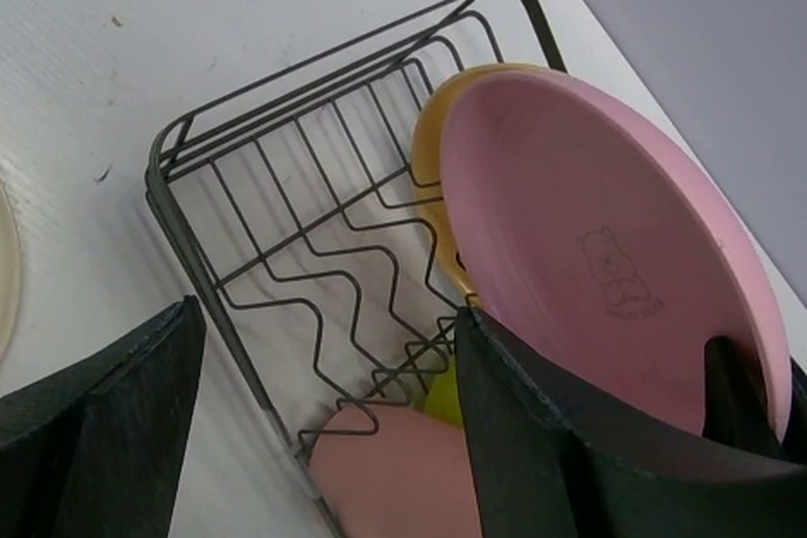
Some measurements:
To place the lime-green bowl @ [439, 398] at the wavy dividers @ [314, 305], the robot would have to move it horizontally to the left in the image.
The gripper is, relative to the salmon-pink tumbler @ [410, 480] in this image, on the left.
Toward the wavy dividers @ [314, 305], the lime-green bowl @ [439, 398] must move in the image in this vertical direction: up.
In image terms, the vertical direction the salmon-pink tumbler @ [410, 480] must move to reach the lime-green bowl @ [439, 398] is up.
